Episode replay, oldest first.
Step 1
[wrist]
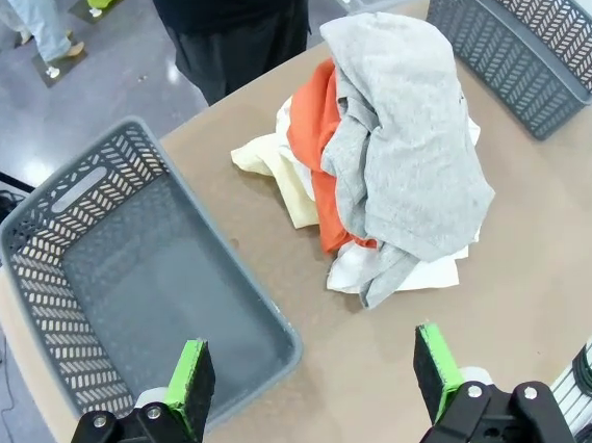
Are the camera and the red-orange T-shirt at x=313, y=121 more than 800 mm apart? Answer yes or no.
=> no
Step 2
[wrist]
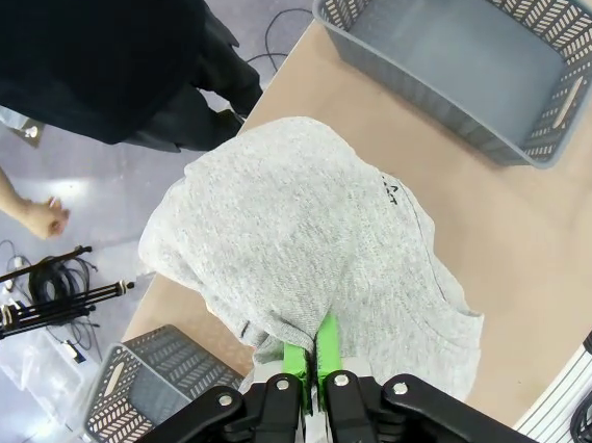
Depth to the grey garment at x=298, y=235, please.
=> 148 mm
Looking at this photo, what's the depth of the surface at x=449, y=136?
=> 452 mm
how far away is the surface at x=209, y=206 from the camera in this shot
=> 151 mm
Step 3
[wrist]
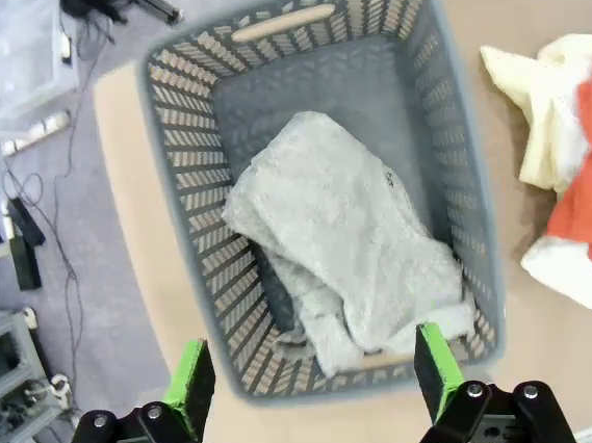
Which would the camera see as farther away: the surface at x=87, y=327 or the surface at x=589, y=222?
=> the surface at x=87, y=327
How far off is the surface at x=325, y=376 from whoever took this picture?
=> 297 mm
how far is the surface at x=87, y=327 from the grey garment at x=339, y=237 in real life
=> 1660 mm
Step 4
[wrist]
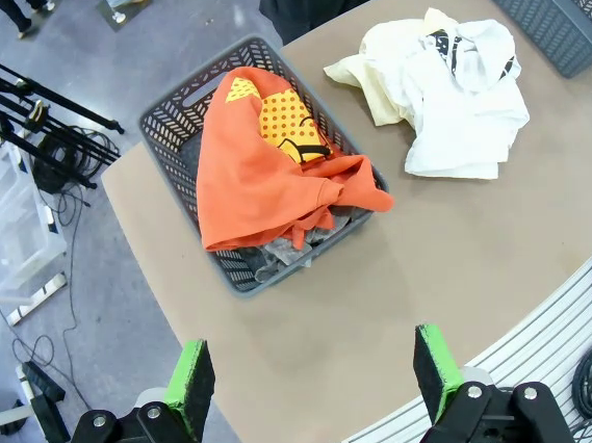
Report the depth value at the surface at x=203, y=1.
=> 1722 mm
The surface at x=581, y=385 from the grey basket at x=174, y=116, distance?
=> 906 mm
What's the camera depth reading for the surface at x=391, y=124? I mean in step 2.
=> 468 mm
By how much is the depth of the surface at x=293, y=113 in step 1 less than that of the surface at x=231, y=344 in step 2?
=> 153 mm
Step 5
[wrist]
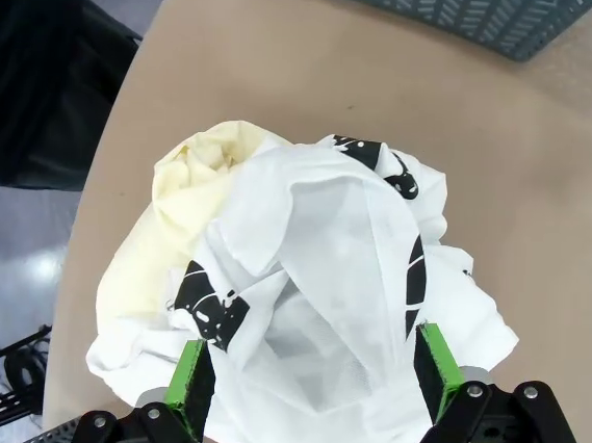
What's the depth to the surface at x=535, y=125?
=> 245 mm
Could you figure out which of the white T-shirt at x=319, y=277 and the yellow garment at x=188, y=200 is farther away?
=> the yellow garment
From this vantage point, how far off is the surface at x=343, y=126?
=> 272 mm
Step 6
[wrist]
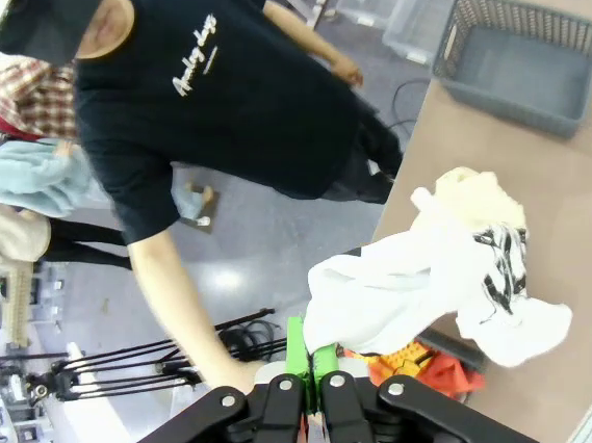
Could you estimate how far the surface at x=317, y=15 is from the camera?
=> 2034 mm
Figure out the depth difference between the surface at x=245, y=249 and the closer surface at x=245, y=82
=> 1570 mm
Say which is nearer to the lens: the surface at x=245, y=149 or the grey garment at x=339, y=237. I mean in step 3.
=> the grey garment at x=339, y=237
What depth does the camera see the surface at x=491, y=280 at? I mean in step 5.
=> 252 mm
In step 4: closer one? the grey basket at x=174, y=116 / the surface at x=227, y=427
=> the grey basket at x=174, y=116
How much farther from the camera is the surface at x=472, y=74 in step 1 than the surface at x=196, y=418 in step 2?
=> 428 mm
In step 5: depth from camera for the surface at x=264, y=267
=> 156 mm
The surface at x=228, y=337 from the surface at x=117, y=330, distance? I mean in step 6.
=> 1382 mm
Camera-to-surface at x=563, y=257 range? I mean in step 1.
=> 431 mm
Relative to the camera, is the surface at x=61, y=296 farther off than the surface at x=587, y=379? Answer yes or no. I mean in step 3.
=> yes
